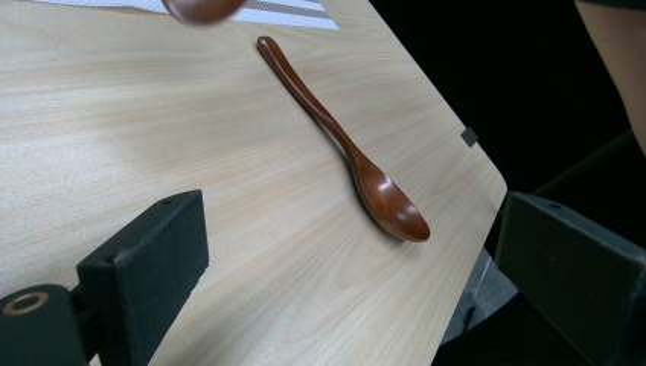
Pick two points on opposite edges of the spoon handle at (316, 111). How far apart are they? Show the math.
Actual size ≈ 10.8 cm
Opposite edges: (259, 37), (351, 156)
Apparent size = √((351 - 259)² + (156 - 37)²) = 150 px
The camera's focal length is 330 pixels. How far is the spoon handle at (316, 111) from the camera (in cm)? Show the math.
Distance from the camera = focal length × actual size / apparent size = 330 × 10.8 / 150 = 23.8 cm
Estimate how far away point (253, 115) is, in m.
0.200
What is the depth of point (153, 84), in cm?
16.6
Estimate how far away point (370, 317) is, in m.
0.176
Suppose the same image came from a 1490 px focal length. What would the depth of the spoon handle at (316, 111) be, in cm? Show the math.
Distance from the camera = focal length × actual size / apparent size = 1490 × 10.8 / 150 = 107.3 cm
